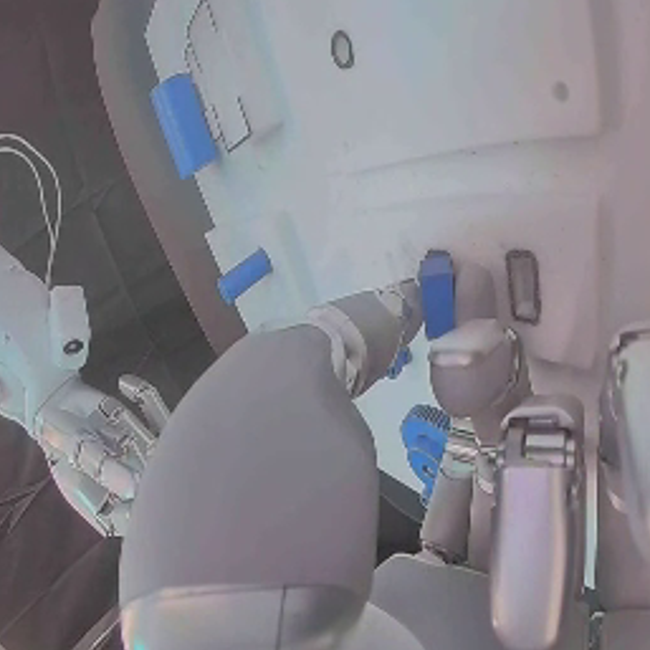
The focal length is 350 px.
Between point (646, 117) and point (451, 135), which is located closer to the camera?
point (646, 117)

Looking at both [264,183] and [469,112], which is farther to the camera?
[264,183]

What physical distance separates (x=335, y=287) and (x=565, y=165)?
0.154 metres

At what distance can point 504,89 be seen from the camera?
0.082 meters

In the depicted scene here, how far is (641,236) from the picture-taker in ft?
0.231

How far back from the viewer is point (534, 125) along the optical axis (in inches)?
3.11

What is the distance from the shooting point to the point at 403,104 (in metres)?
0.113

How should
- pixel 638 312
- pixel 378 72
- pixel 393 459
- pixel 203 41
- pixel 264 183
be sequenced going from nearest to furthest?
pixel 638 312 < pixel 378 72 < pixel 203 41 < pixel 264 183 < pixel 393 459

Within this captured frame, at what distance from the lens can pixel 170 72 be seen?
0.877ft

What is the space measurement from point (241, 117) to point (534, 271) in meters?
0.156

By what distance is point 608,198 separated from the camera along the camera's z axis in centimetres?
7.5

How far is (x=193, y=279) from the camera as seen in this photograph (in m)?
0.569

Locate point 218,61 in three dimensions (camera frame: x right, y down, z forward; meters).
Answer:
(-0.064, -0.117, 0.174)

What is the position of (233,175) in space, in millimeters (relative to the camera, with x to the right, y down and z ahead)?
(-73, -93, 262)

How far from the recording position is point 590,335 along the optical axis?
0.091 metres

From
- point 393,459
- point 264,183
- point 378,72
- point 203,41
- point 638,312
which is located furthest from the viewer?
point 393,459

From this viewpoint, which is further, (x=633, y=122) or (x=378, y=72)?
(x=378, y=72)

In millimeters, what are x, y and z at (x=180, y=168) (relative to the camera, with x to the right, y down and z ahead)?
(-113, -96, 252)

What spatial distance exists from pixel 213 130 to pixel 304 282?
107 millimetres

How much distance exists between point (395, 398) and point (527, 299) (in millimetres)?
137

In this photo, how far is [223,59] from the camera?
0.168 m

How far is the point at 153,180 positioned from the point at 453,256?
51.3 cm
